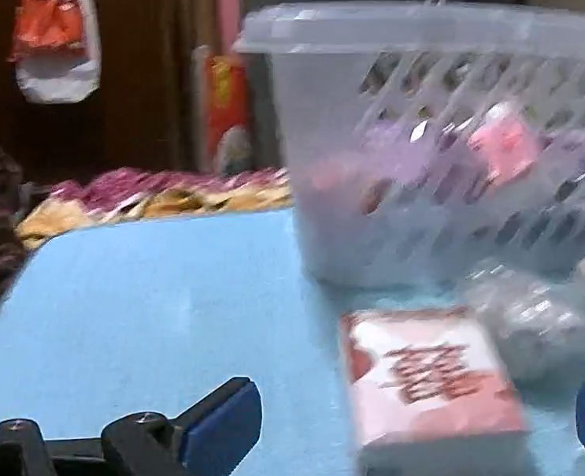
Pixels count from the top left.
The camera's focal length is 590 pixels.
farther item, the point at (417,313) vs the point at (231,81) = the point at (231,81)
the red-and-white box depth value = 16 cm
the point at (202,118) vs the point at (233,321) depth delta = 217 cm
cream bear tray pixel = cream bear tray not visible
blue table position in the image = (142,293)
